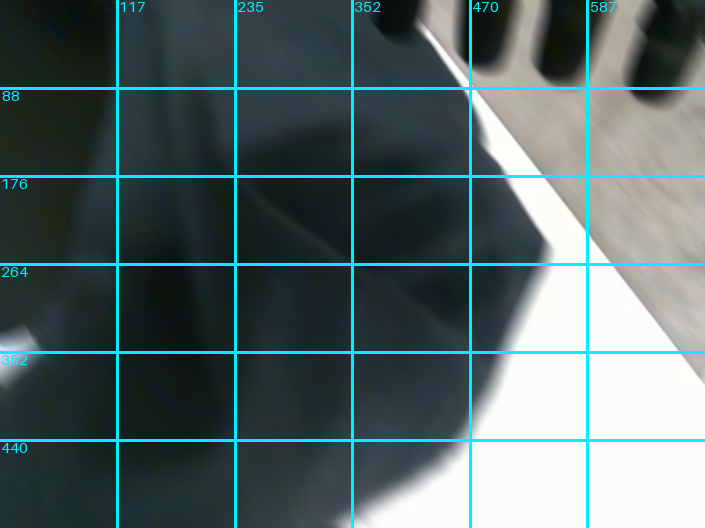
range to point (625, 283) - 631mm
